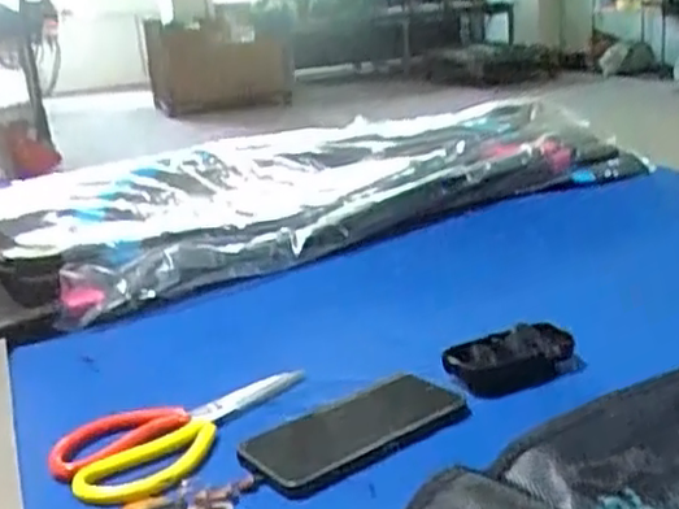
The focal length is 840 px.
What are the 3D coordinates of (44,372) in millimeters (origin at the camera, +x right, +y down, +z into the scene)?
(-305, 122, 876)

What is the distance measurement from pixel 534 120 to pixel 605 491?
1045 millimetres

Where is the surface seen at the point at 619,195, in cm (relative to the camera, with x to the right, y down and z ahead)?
(43.4, -9.1, 128.5)

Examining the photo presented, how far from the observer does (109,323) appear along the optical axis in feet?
2.985

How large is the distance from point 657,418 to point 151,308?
0.550m

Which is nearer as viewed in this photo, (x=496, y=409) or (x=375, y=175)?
(x=496, y=409)

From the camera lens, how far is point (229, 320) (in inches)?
37.82

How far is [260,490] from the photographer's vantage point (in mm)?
555

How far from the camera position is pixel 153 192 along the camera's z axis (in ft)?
4.140

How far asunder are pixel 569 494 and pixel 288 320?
20.28 inches

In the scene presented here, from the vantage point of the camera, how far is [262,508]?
21.25 inches

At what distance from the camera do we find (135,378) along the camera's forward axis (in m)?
0.958

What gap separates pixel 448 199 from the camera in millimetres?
1189

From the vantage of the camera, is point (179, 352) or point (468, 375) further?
point (179, 352)

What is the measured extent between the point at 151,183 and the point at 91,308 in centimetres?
42.6

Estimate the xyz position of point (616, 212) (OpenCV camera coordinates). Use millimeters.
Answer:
(429, -65, 1288)

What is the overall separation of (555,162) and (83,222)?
27.57 inches

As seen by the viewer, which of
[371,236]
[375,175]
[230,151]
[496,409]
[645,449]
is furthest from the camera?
[230,151]

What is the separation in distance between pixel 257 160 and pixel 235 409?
860 mm

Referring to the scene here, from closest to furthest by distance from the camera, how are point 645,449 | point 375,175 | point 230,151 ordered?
point 645,449 → point 375,175 → point 230,151

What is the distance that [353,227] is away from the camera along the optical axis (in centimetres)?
105.6

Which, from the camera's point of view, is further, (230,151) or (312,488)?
(230,151)

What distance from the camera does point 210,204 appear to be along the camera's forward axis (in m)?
1.226
